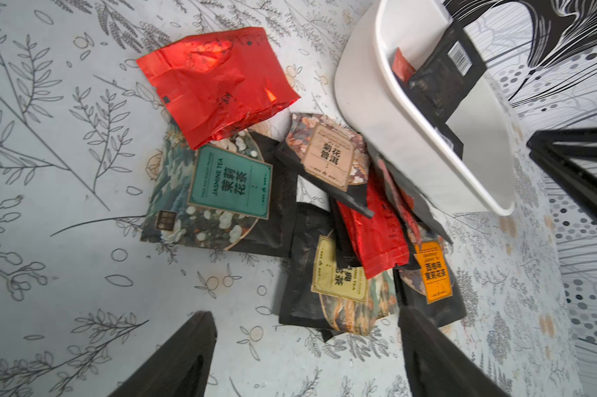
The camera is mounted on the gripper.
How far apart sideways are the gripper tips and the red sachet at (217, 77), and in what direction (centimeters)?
5.0 cm to the left.

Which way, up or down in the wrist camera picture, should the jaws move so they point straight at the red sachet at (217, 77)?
Up.

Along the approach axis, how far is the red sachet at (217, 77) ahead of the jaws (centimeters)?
Approx. 9.5 cm.

